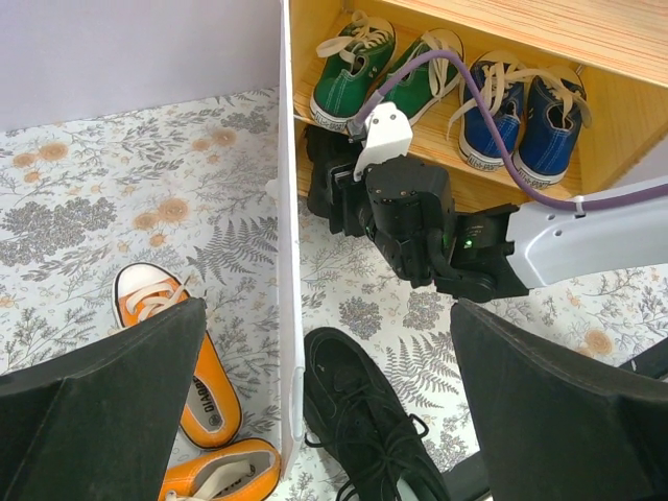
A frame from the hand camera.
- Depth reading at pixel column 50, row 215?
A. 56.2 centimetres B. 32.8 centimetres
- A.
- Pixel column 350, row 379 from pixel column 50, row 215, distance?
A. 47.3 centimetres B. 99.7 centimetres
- A.
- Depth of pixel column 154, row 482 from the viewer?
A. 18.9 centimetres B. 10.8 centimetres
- B.
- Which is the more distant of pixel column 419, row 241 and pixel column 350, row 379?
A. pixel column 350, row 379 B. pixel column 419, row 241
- A.
